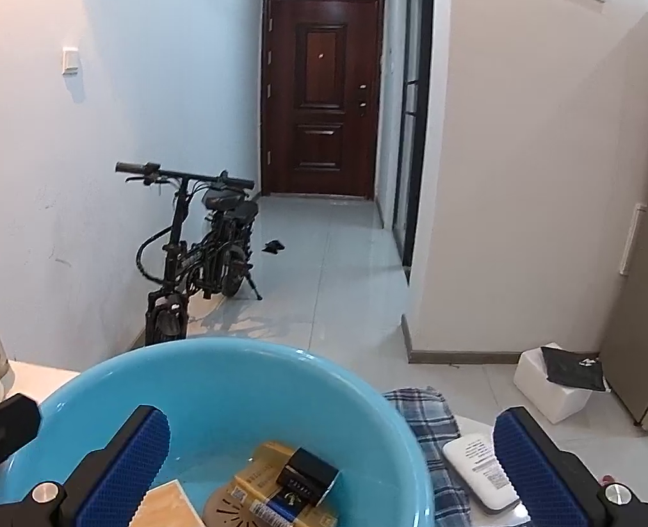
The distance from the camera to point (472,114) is 1.2m.
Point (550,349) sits 1.4m from the camera.
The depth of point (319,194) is 4.0m.
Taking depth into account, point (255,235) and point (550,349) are 2.3m apart.
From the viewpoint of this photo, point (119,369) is 0.3m away.
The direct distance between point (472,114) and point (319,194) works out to 2.8m.
